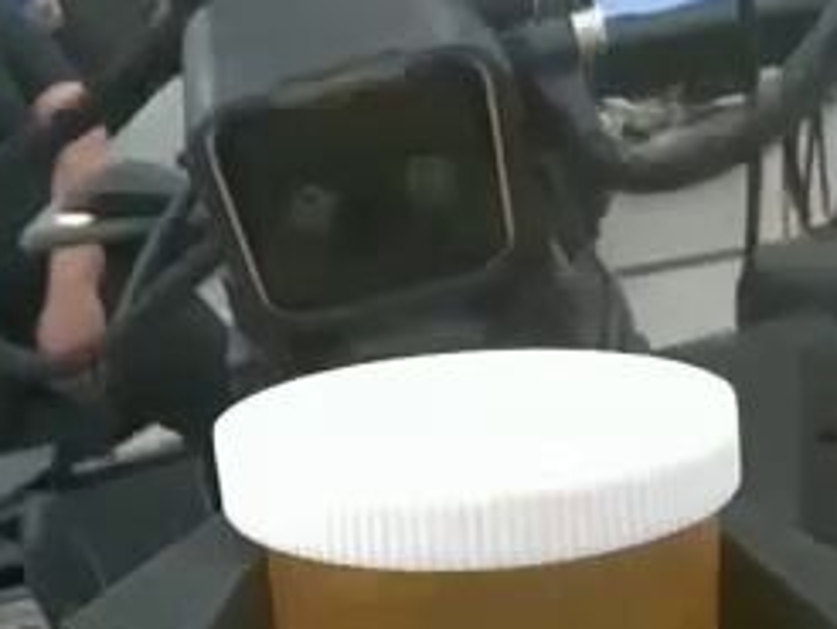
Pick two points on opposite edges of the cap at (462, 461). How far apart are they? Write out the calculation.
Physical span: about 4.1 cm
Opposite edges: (220, 472), (740, 449)
Apparent span = sqrt((740 - 220)^2 + (472 - 449)^2) = 521 px
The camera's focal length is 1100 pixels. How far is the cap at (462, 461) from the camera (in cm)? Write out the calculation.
Depth = focal length * physical span / apparent span = 1100 * 4.1 / 521 = 8.7 cm
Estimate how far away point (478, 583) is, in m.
0.08
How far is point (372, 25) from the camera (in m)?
0.17
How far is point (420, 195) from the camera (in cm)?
17.1
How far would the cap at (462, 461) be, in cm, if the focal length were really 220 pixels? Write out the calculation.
Depth = focal length * physical span / apparent span = 220 * 4.1 / 521 = 1.7 cm
